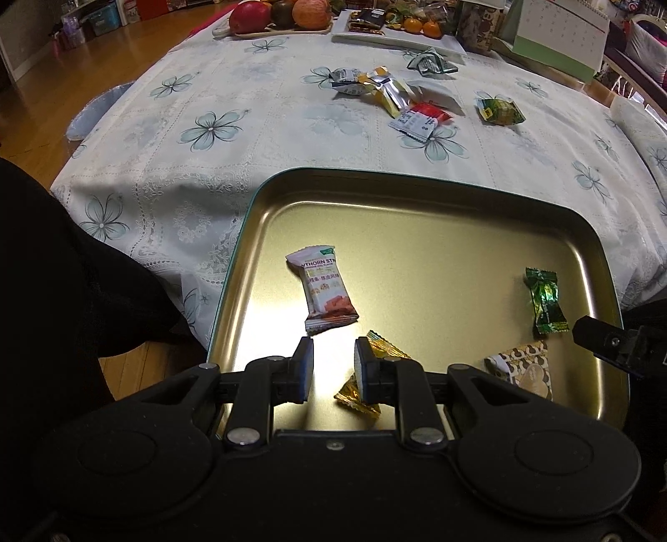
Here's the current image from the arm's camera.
Say how much deeper the green packet at pixel [500, 111] sits than the hawthorn strip packet at pixel [325, 292]. Measure in cm. Format: JSON

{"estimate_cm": 12.8}

Say how much deeper the spot at [216, 37] sits than the green foil candy at pixel [544, 302]. Measure in cm. Format: JSON

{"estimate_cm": 25.9}

Say how much deeper the fruit plate at pixel [283, 16] sits than the spot at [420, 290]. Measure in cm. Format: JSON

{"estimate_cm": 23.4}

Say how much deeper the gold tin tray at pixel [375, 177] sits than the brown-and-white patterned packet at pixel [525, 368]. Measure in cm. Format: JSON

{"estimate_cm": 6.0}

Say how much deeper the spot at [513, 234] sits than the spot at [249, 407]. Measure in cm. Format: JSON

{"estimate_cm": 17.8}

